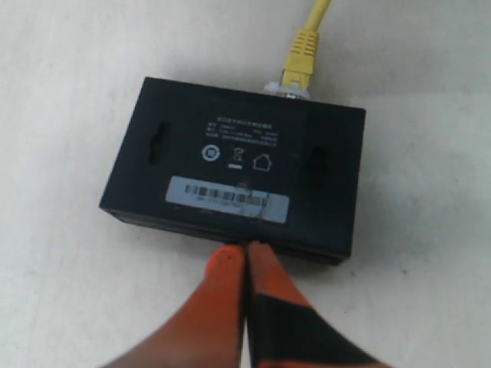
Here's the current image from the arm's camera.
**Question:** Distance of the black network box at x=238, y=164 from the gripper fingertips?
**Answer:** 33 mm

